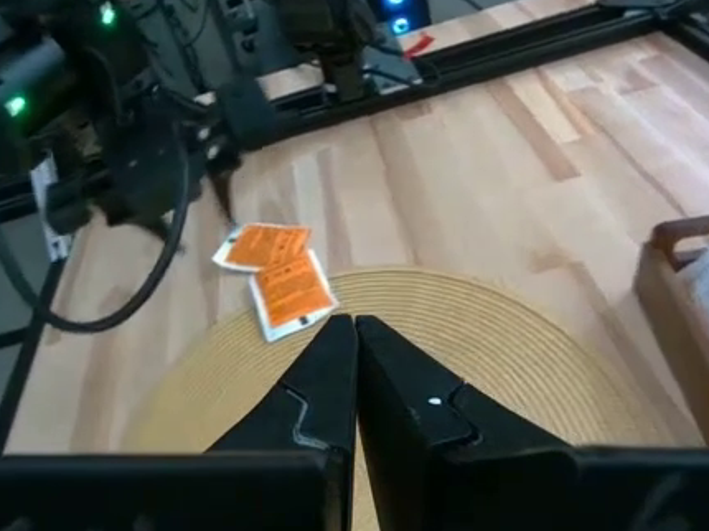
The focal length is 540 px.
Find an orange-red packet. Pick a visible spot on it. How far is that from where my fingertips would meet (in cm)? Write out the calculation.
Where the fingertips would meet: at (363, 342), depth ≈ 10.9 cm
Orange-red packet: at (294, 299), depth ≈ 46.6 cm
Ahead = object depth - fingertip depth = 46.6 - 10.9 = 35.7 cm
Right of the fingertips ≈ -2.5 cm
Down from the fingertips ≈ 2.3 cm
Straight-line distance = sqrt(ahead^2 + right^2 + down^2) = sqrt(35.7^2 + (-2.5)^2 + 2.3^2) = 35.9 cm
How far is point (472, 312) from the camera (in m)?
0.415
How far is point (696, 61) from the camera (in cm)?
55.8
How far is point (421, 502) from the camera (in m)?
0.068
